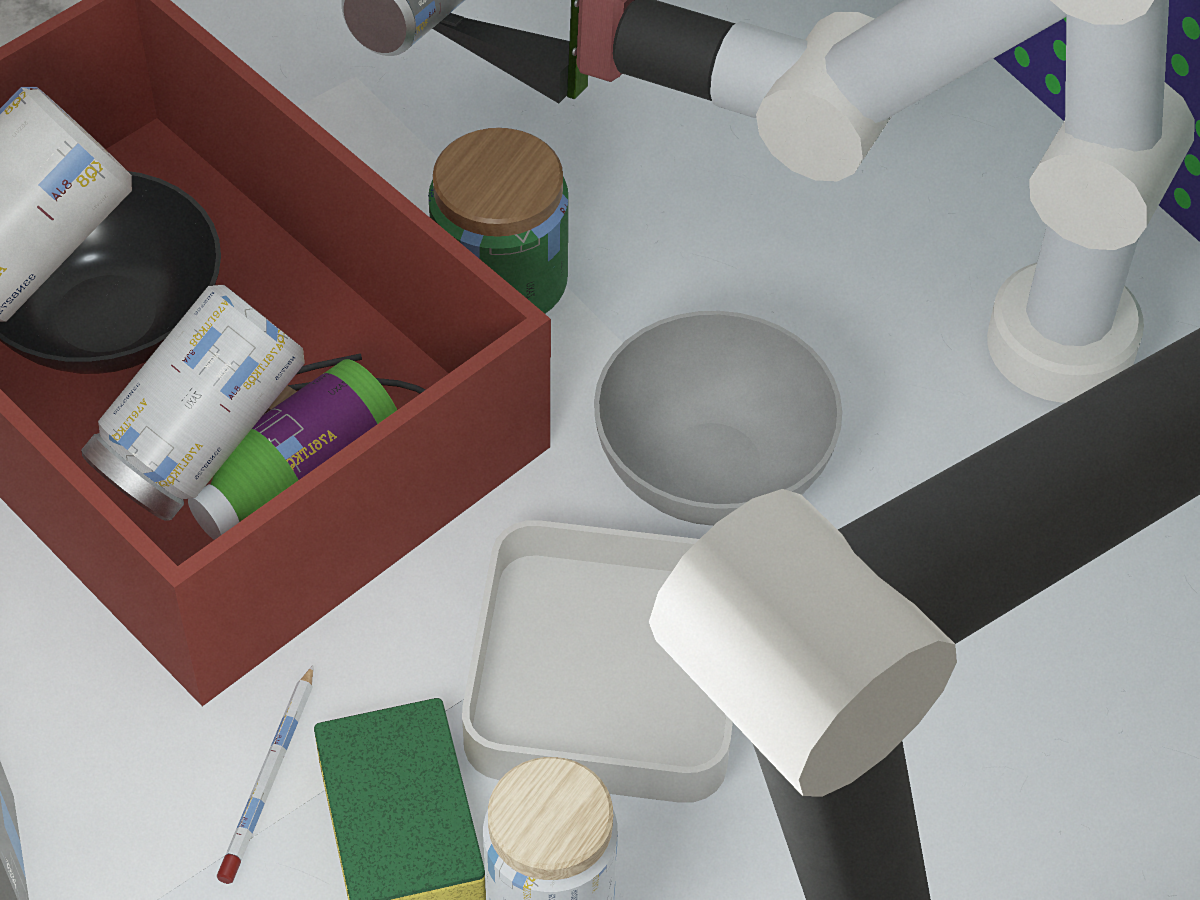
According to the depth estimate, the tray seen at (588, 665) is 1.31 meters from the camera.
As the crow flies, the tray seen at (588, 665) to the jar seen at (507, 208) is 0.27 meters.
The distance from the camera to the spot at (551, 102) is 1.57 meters.
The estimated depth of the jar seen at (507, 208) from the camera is 1.38 meters.
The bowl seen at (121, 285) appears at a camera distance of 1.46 meters.
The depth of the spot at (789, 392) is 1.40 meters.
